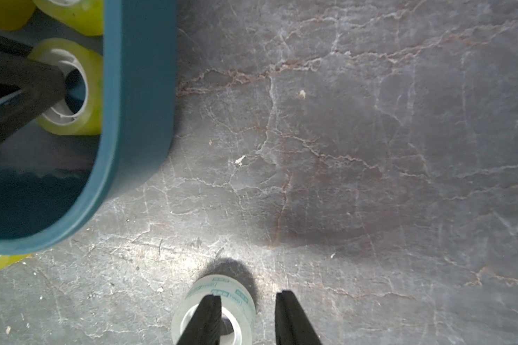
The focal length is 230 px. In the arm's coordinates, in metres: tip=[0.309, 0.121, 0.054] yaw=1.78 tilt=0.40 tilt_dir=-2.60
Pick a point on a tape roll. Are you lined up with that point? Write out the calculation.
Tape roll: pixel (238, 309)
Going straight down, the gripper lands at: (260, 263)
Gap right in the image: about -0.010 m
Gap up in the image: about -0.017 m
Image right, in the arm's axes = (cos(yaw), sin(yaw)) = (cos(1.78), sin(1.78)) = (-0.208, 0.978)
Image up, in the arm's axes = (-sin(yaw), cos(yaw)) = (-0.978, -0.208)
Move = gap right * image right + gap up * image up = -0.010 * (-0.208, 0.978) + (-0.017) * (-0.978, -0.208) = (0.019, -0.006) m
Target = tip + move = (0.309, 0.121) + (0.019, -0.006) = (0.328, 0.115) m
Length of the move = sqrt(0.019^2 + (-0.006)^2) = 0.01992 m
Lined up (within 0.02 m)? 0.01992 < 0.02, so yes
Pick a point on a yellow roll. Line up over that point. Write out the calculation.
Yellow roll: pixel (77, 10)
Going straight down, the gripper lands at: (260, 263)
Gap right in the image: about -0.090 m
Gap up in the image: about 0.128 m
Image right, in the arm's axes = (cos(yaw), sin(yaw)) = (cos(1.78), sin(1.78)) = (-0.208, 0.978)
Image up, in the arm's axes = (-sin(yaw), cos(yaw)) = (-0.978, -0.208)
Move = gap right * image right + gap up * image up = -0.090 * (-0.208, 0.978) + 0.128 * (-0.978, -0.208) = (-0.106, -0.115) m
Target = tip + move = (0.309, 0.121) + (-0.106, -0.115) = (0.203, 0.006) m
Length of the move = sqrt((-0.106)^2 + (-0.115)^2) = 0.156 m
Lined up already (within 0.02 m)? 0.156 >= 0.02, so no
